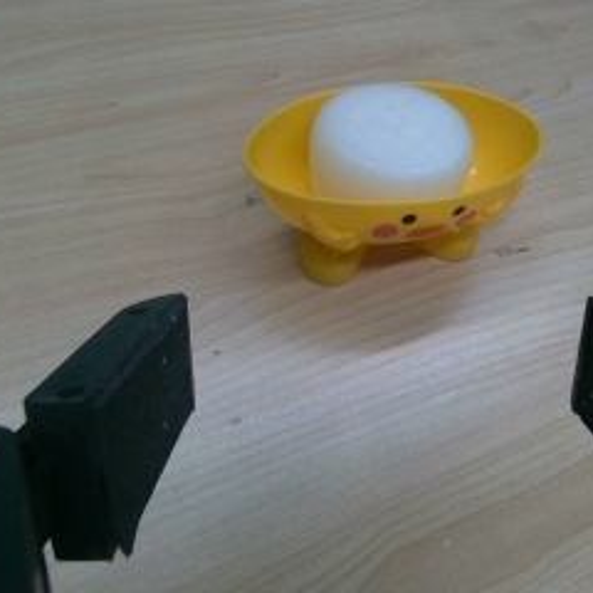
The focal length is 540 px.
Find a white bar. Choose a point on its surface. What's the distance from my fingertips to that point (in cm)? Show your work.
Where the fingertips would meet: at (377, 332), depth ≈ 11.4 cm
White bar: at (389, 142), depth ≈ 20.4 cm
Forward = object depth − fingertip depth = 20.4 − 11.4 = 9.0 cm
Right of the fingertips ≈ 1.2 cm
Down from the fingertips ≈ -6.6 cm
Distance = √(forward² + right² + down²) = √(9.0² + 1.2² + (-6.6)²) = 11.2 cm
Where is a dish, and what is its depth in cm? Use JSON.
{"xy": [282, 161], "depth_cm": 22.7}
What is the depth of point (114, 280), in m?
0.234
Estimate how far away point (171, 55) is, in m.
0.339
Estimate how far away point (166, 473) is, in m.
0.188
